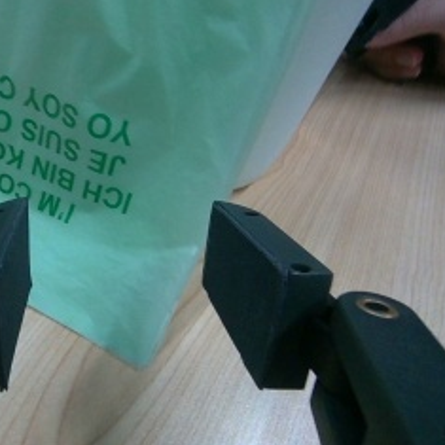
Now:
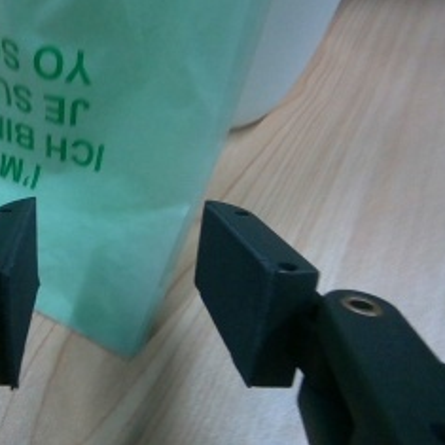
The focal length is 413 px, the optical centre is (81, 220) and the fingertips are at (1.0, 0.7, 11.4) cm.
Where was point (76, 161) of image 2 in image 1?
[107, 204]
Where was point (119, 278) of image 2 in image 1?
[135, 302]
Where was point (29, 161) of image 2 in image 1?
[65, 200]
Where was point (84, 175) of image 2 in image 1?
[112, 215]
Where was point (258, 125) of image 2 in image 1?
[246, 189]
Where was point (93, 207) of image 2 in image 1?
[118, 242]
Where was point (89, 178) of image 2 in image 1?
[116, 219]
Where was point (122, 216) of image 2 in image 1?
[141, 251]
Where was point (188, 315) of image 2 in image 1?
[188, 338]
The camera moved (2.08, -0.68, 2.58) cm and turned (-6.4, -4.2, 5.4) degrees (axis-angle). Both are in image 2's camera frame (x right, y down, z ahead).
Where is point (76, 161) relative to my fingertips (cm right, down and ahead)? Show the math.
In image 1: (107, 204)
Lens distortion: small
With the camera's turn undone = (107, 204) rotated by (6.4, 4.2, -5.4) degrees = (134, 153)
Disparity in x = 134 - 76 = 58 px
Pixels from centre = 134 - 81 = 53 px
Depth = (focal length * move right - pixels from centre * move ahead) / disparity = (413 * 2.08 - 53 * 2.58) / 58 = (859.04 - 136.74) / 58 = 722.3 / 58 = 12.5 cm
Right of the camera = (x - centre x) * depth / focal length = (76 - 81) * 12.5 / 413 = -0.2 cm
Down from the camera = (y - centre y) * depth / focal length = (161 - 220) * 12.5 / 413 = -1.8 cm
Offset = (right, down, depth) - fingertips = (-0.2, -1.8, 12.5) - (1.0, 0.7, 11.4) = (-1.2, -2.5, 1.1) cm
If I closed now, would that point be between the fingertips? no
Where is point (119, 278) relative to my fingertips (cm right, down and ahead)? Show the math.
In image 1: (135, 302)
Lens distortion: small
With the camera's turn undone = (135, 302) rotated by (6.4, 4.2, -5.4) degrees = (170, 249)
Disparity in x = 170 - 119 = 51 px
Pixels from centre = 170 - 81 = 89 px
Depth = (focal length * move right - pixels from centre * move ahead) / disparity = (413 * 2.08 - 89 * 2.58) / 51 = (859.04 - 229.62) / 51 = 629.42 / 51 = 12.3 cm
Right of the camera = (x - centre x) * depth / focal length = (119 - 81) * 12.3 / 413 = 1.1 cm
Down from the camera = (y - centre y) * depth / focal length = (278 - 220) * 12.3 / 413 = 1.7 cm
Offset = (right, down, depth) - fingertips = (1.1, 1.7, 12.3) - (1.0, 0.7, 11.4) = (0.1, 1.0, 0.9) cm
If I closed now, would that point be between the fingertips? maybe
